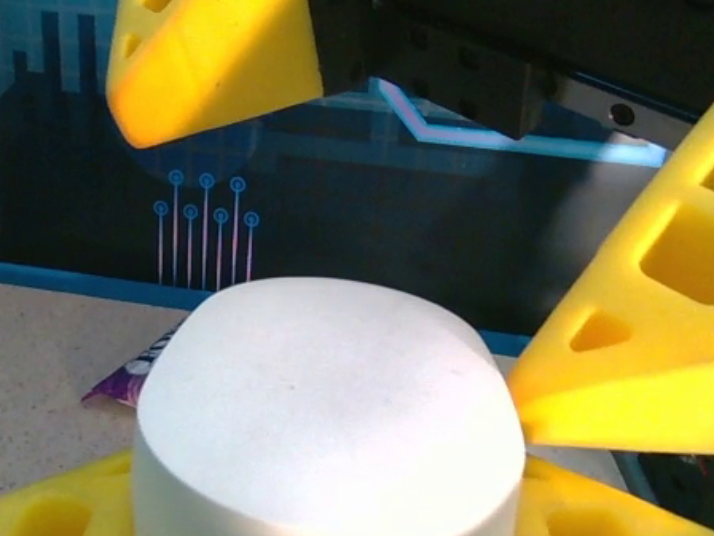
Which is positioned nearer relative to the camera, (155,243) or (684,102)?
(684,102)

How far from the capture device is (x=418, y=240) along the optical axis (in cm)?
69.9

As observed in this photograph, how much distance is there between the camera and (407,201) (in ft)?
2.249

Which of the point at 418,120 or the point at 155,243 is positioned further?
the point at 155,243

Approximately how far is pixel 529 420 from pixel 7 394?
52.0 cm

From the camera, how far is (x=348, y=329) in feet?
0.245

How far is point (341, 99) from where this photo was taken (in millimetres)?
654

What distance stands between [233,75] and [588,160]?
57.8 cm

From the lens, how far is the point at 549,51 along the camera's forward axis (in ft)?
0.453

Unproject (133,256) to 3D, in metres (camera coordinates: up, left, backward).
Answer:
(0.015, 0.274, -0.742)

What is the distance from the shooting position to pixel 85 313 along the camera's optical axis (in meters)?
0.641

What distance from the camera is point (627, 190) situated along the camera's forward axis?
65.8 centimetres

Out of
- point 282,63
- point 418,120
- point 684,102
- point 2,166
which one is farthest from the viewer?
point 2,166

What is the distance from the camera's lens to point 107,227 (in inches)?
28.83

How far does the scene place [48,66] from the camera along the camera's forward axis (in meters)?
0.671

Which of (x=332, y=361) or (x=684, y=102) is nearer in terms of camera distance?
(x=332, y=361)

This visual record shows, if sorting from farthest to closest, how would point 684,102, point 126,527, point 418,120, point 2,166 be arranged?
point 2,166 > point 418,120 > point 684,102 > point 126,527

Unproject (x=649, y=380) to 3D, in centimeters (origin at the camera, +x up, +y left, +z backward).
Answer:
(-1.3, -3.3, -7.2)

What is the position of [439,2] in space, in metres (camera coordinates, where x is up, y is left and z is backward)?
(0.065, -0.020, -0.151)

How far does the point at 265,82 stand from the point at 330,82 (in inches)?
0.99

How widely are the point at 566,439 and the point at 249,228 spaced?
0.654m

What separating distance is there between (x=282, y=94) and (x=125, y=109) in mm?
46

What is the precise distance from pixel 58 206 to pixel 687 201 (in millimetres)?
771
